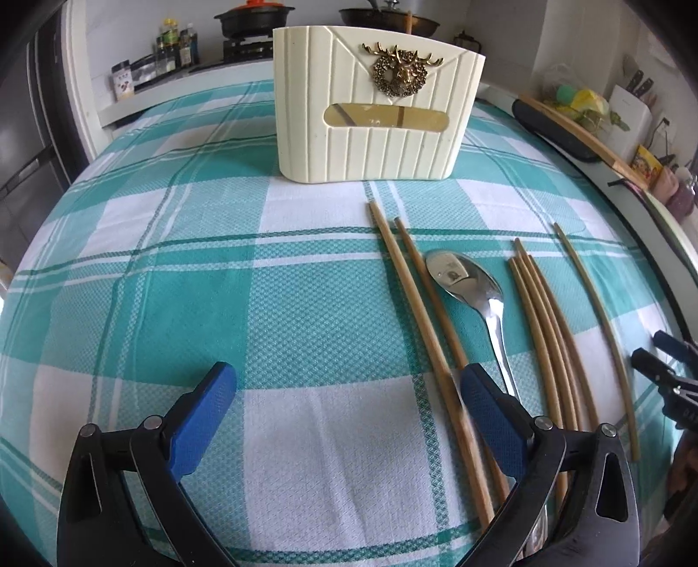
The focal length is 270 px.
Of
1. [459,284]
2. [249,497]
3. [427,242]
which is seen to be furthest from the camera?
[427,242]

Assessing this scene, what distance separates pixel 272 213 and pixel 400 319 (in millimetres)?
113

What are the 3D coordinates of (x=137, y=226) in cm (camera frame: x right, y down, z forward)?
(-17.0, -5.1, 16.7)

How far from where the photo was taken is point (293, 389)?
11.1 centimetres

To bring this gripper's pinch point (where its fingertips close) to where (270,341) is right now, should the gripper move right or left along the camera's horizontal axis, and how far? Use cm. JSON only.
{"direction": "left", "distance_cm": 3.6}

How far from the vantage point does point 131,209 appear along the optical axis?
18.0cm

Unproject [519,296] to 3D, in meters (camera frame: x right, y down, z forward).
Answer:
(0.112, 0.005, 0.149)

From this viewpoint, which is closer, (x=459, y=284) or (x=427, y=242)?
(x=459, y=284)

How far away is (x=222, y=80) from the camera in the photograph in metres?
0.417

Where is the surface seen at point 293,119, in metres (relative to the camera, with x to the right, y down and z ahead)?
(-0.037, -0.117, 0.157)

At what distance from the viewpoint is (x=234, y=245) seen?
0.158 meters

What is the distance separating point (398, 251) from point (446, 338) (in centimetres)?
5.9

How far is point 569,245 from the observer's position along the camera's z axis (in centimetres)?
18.5

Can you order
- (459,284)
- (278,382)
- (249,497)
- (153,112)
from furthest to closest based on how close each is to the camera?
(153,112)
(459,284)
(278,382)
(249,497)

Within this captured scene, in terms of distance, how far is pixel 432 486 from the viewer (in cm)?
8.7

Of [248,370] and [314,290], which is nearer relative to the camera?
[248,370]

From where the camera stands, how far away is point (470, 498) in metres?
0.082

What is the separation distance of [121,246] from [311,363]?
0.177 meters

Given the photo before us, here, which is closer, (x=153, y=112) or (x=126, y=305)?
(x=126, y=305)

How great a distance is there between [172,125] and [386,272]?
43.2 centimetres

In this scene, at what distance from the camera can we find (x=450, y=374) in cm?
11.6

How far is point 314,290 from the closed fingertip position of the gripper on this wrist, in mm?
40

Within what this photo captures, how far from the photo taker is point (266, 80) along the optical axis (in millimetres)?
445

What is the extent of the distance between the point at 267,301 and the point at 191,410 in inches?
2.91

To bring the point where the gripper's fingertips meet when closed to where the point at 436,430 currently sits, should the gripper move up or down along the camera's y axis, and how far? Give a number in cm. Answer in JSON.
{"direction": "down", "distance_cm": 2.8}

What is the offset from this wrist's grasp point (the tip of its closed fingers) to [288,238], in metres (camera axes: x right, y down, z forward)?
(-0.036, -0.066, 0.033)

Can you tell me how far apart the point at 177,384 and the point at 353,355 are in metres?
0.087
